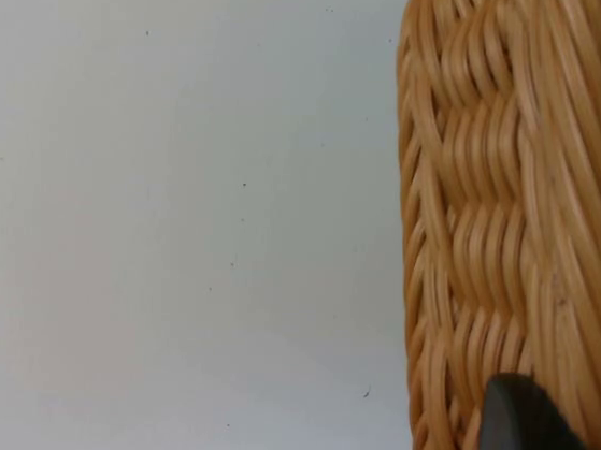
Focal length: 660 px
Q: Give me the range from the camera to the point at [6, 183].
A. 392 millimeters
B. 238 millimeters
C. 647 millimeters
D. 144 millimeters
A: B
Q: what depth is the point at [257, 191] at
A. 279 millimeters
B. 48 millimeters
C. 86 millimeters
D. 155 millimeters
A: A
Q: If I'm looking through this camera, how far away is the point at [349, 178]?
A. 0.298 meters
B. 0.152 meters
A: A
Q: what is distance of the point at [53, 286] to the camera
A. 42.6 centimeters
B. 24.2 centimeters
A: B
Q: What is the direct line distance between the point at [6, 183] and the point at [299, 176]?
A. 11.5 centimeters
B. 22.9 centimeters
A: A
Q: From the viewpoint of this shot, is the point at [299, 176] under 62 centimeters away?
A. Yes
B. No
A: A
